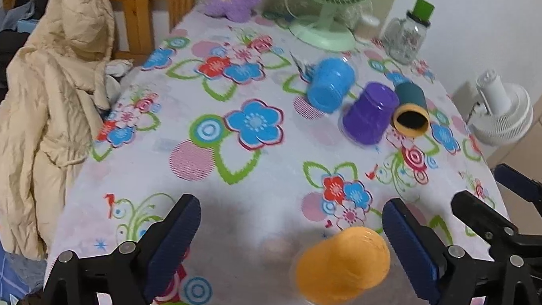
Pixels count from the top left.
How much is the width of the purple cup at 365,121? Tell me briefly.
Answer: My estimate is 5.9 cm.
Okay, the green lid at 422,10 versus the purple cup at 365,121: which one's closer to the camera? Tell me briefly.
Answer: The closer one is the purple cup.
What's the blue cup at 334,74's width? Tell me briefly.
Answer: Somewhere near 6.0 cm.
